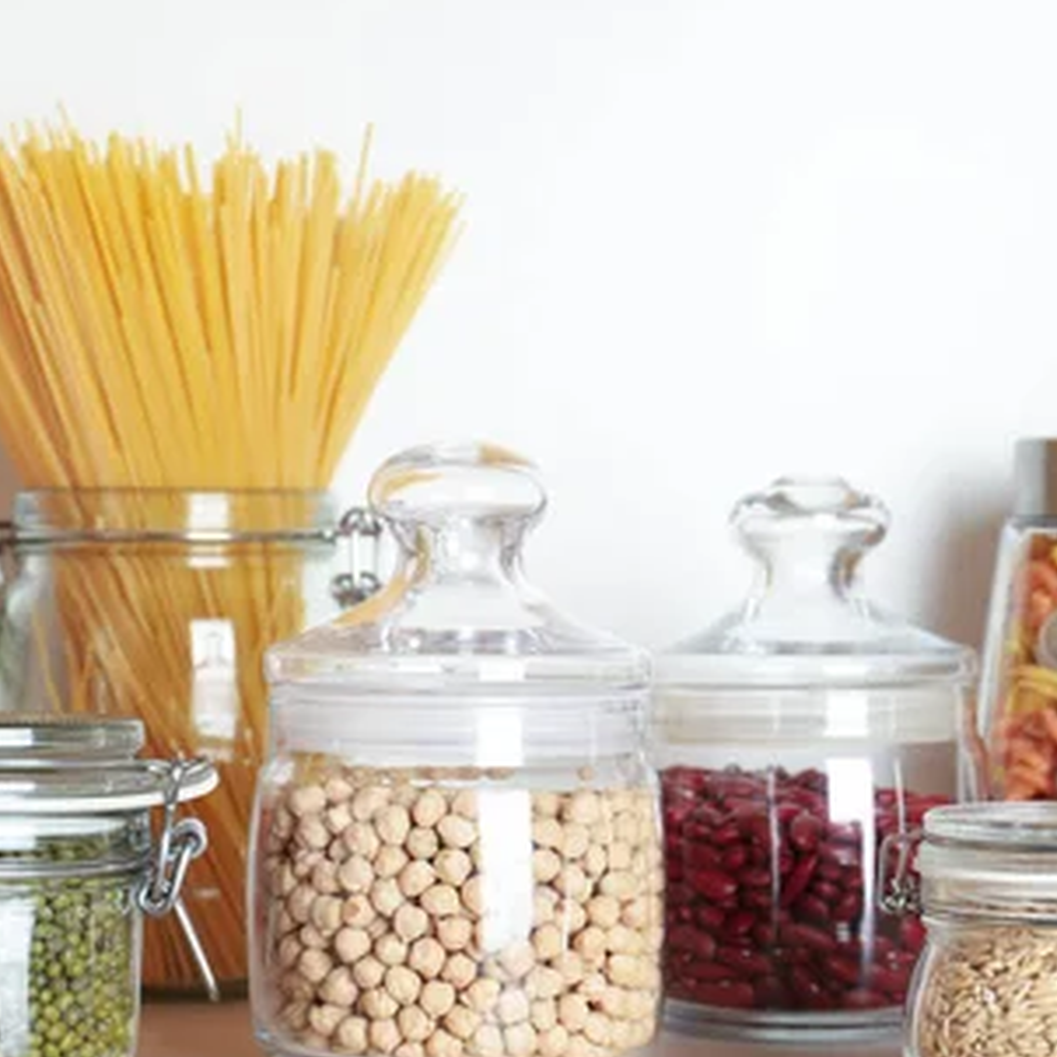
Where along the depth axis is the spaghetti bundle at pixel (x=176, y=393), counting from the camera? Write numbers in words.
One hundred thirty centimetres.
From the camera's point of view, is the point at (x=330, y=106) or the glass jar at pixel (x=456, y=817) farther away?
The point at (x=330, y=106).
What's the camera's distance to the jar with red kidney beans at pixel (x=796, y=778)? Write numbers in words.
One hundred twenty-five centimetres.
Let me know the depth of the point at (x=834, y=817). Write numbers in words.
One hundred twenty-four centimetres.
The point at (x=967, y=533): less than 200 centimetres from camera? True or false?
True.
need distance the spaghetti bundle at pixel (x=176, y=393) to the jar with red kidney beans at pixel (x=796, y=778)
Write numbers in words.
Twenty-three centimetres.
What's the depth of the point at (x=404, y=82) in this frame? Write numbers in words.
One hundred forty-one centimetres.
